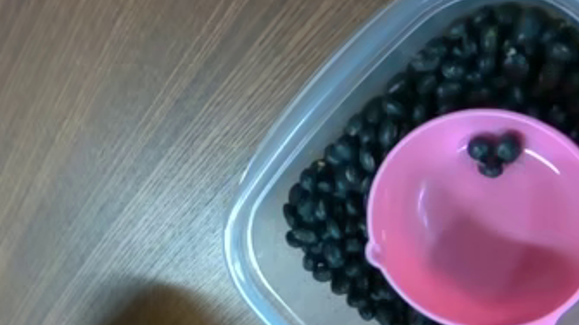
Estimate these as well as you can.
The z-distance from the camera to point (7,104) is 361 millimeters.
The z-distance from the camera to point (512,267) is 210 millimeters.
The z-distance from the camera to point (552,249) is 200 millimeters.
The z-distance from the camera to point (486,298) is 204 millimeters.
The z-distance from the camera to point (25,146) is 366 millimeters.
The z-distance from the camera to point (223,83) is 292 millimeters.
